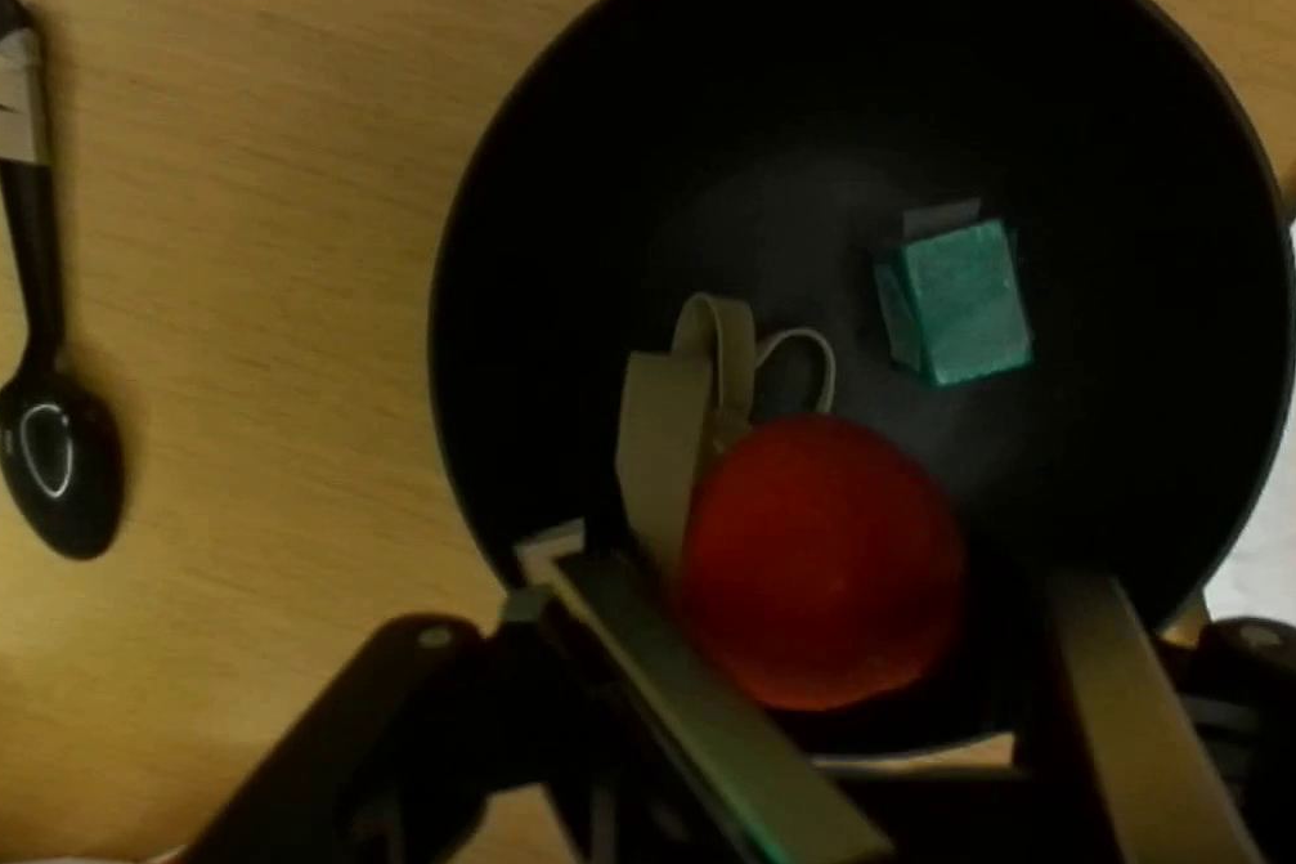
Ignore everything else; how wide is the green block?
about 3.0 cm
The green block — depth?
about 21.4 cm
